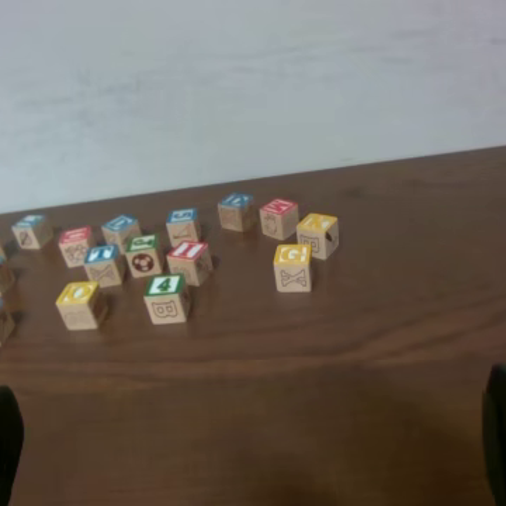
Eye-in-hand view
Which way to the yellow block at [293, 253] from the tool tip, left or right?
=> right
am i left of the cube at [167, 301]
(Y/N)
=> N
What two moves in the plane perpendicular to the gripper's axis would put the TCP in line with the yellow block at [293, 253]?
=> right: 44 mm and down: 95 mm
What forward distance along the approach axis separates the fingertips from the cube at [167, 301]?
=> 253 mm
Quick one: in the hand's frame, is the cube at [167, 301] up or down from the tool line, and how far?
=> down: 123 mm
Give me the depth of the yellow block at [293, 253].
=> 395 mm
